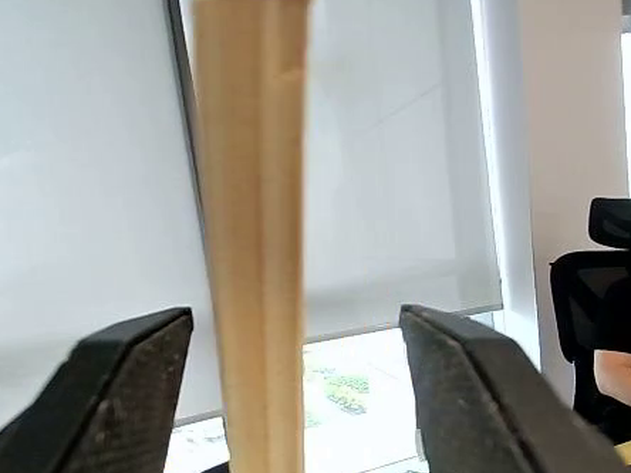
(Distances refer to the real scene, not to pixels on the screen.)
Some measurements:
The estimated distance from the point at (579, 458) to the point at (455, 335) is 2.5 centimeters.
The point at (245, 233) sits 9.8 centimeters from the camera.
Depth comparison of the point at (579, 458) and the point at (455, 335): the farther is the point at (455, 335).
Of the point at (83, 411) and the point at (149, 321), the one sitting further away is the point at (149, 321).
